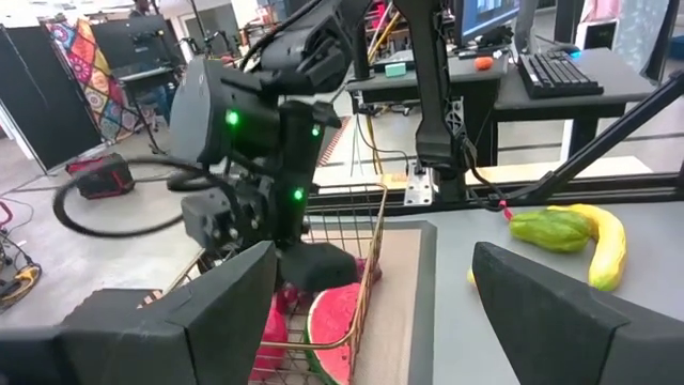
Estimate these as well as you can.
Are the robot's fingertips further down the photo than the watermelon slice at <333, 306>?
no
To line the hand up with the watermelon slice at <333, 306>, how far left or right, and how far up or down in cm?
2.6 cm left / 23.1 cm down
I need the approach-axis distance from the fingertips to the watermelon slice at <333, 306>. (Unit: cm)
27.4 cm
